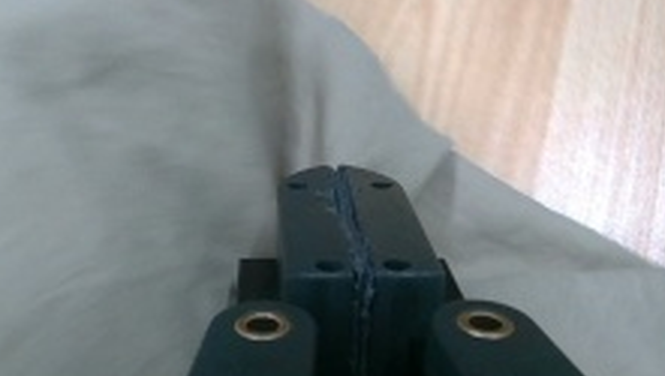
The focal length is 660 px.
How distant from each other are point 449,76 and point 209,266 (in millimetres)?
79

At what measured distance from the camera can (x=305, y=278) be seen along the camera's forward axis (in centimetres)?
8.6

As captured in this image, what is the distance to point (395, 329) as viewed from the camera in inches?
3.47

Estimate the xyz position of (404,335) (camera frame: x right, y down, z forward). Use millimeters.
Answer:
(10, 20, 88)

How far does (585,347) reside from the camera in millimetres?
134

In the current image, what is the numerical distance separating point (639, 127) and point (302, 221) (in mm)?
103

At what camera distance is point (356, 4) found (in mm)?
185

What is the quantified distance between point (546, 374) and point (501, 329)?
0.011m

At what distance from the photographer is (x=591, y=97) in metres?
0.169

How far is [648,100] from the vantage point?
6.62 inches

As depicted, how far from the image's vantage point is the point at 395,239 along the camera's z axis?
0.096 metres

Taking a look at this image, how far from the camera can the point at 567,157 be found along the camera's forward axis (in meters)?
0.162

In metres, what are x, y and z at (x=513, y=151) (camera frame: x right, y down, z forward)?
(0.043, -0.008, 0.163)

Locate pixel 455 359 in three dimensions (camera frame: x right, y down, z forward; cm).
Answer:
(1.4, 1.9, 7.2)

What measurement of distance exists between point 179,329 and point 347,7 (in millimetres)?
100

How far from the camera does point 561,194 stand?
0.154m

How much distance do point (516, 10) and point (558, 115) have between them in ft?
0.111
